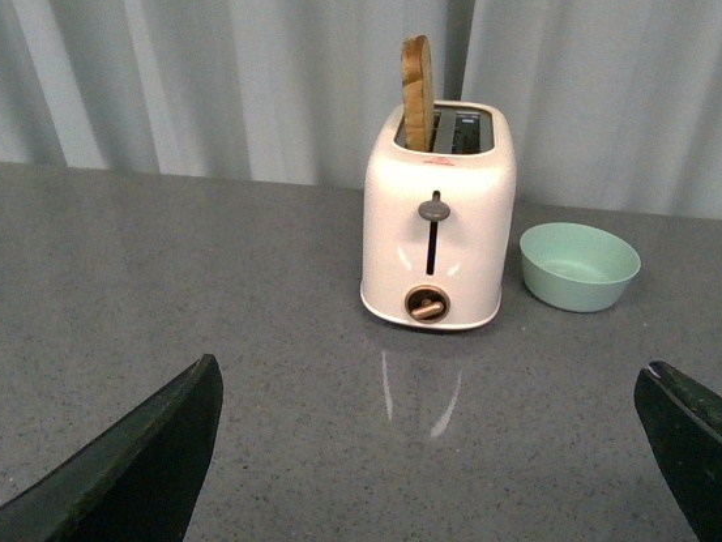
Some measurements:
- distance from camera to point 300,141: 74.5 centimeters
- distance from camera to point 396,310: 46.5 centimeters
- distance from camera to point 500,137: 47.1 centimeters
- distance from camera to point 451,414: 40.2 centimeters
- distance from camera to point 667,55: 61.1 centimeters
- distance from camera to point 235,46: 68.7 centimeters
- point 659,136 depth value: 66.8 centimeters
